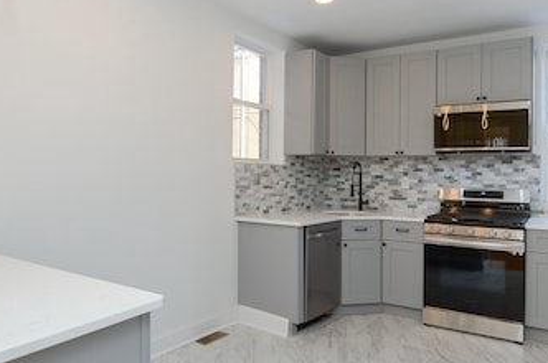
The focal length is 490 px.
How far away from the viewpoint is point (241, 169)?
4.15 meters

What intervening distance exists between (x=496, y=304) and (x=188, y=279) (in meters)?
2.36

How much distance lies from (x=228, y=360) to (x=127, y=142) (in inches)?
62.2

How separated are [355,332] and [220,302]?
1119 millimetres

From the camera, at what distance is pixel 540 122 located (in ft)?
13.9

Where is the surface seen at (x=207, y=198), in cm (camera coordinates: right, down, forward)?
(-51, 14, 375)

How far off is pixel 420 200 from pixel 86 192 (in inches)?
126

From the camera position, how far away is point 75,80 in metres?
2.81

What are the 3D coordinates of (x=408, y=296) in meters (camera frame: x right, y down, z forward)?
(1.18, 1.01, 4.21)

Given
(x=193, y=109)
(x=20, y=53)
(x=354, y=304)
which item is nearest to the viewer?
(x=20, y=53)

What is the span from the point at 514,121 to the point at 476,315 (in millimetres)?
1607

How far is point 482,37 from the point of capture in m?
4.51

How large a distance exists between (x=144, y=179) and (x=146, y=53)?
816 mm

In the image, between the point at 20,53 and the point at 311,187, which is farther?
the point at 311,187

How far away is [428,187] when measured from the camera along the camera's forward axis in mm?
4765

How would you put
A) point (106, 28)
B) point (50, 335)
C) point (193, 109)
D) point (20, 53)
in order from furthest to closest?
point (193, 109) > point (106, 28) > point (20, 53) > point (50, 335)

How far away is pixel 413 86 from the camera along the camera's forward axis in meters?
4.62

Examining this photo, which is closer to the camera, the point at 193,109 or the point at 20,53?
the point at 20,53

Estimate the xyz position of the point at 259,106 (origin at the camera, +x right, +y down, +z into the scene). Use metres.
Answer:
(-0.13, -0.67, 4.54)

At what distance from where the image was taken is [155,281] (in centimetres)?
328

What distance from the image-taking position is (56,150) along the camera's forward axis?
270 centimetres

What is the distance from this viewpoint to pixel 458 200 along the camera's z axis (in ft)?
14.7
